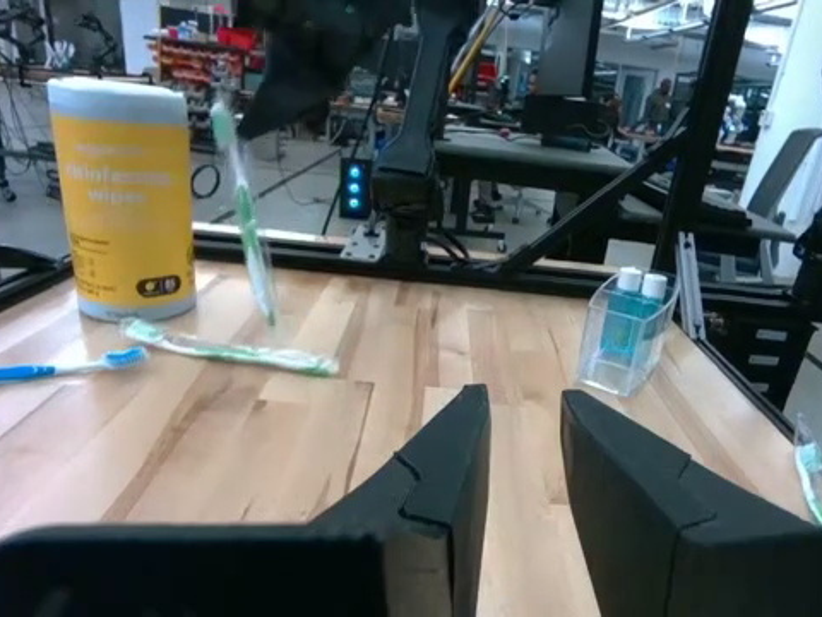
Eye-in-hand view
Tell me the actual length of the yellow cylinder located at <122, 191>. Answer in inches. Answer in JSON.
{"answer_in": 7.3}
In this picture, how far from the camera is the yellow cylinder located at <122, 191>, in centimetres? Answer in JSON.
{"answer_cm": 43.1}
